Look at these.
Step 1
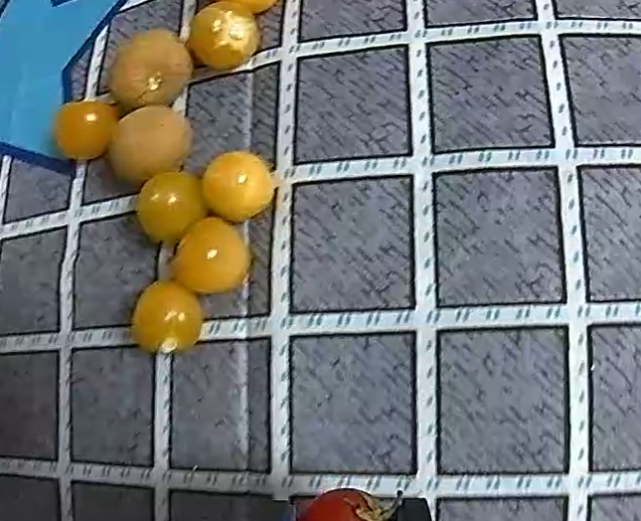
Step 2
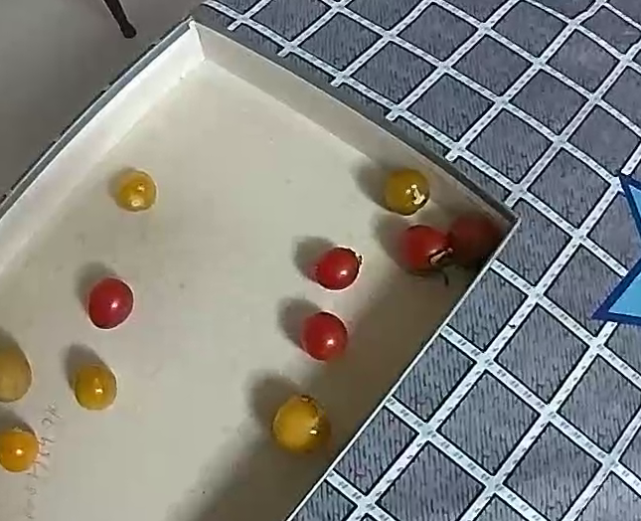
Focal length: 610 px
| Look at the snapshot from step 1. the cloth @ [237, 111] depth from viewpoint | 178 millimeters |
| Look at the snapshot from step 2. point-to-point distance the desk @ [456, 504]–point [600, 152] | 205 millimeters |
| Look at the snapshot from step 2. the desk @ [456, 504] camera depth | 250 millimeters |
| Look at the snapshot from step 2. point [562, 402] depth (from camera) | 265 millimeters |
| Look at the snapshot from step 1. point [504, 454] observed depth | 135 millimeters |
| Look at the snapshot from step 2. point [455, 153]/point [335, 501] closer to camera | Point [335, 501] |
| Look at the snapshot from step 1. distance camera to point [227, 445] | 157 millimeters |
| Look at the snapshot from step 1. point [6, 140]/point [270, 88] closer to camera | Point [270, 88] |
